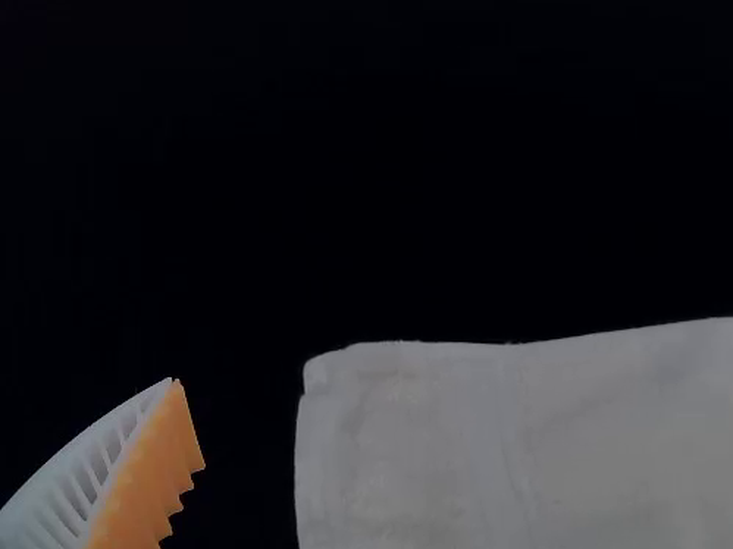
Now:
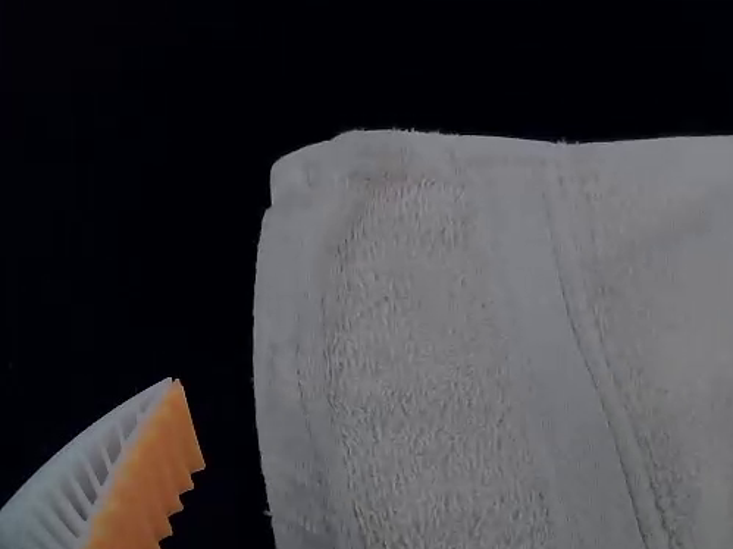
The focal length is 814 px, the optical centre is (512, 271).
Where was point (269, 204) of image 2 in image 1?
[303, 392]
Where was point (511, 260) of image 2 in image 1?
[468, 430]
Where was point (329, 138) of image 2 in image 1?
[342, 348]
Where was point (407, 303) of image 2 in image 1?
[397, 460]
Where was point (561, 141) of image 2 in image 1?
[508, 343]
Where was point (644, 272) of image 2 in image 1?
[564, 434]
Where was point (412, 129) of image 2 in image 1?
[400, 340]
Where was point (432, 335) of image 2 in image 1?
[413, 481]
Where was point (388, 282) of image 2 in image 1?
[384, 446]
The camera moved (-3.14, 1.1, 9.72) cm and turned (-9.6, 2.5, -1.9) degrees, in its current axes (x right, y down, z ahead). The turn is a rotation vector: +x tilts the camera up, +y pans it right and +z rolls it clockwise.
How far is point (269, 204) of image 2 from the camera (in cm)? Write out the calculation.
In image 1: (303, 392)
Lens distortion: too large to triangulate
Estimated depth ~ 20.4 cm
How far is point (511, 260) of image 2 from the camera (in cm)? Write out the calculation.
In image 1: (468, 430)
Lens distortion: small
Without the rotation = (468, 430) rotated by (9.6, -2.5, 1.9) degrees = (430, 290)
Shift in x = 430 - 511 = -81 px
Pixels from centre = 430 - 512 = -82 px
Depth = (focal length * move right - pixels from centre * move ahead) / shift = (814 * (-3.14) - (-82) * 9.72) / (-81) = (-2555.96 - (-797.04)) / (-81) = -1758.92 / (-81) = 21.7 cm
